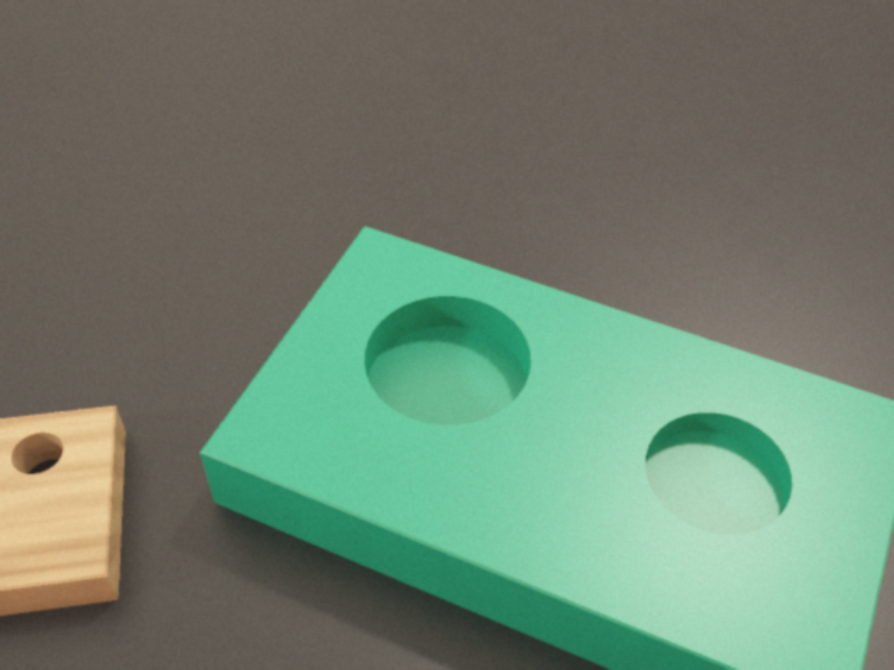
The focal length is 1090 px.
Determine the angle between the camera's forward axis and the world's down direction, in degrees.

40°

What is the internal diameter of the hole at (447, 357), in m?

0.039 metres

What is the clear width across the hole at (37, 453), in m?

0.012 metres

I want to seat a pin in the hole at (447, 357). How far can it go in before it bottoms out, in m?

0.011 metres

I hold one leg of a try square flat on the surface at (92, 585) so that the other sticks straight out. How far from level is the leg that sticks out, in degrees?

1°

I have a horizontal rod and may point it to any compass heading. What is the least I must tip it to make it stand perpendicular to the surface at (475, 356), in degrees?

90°

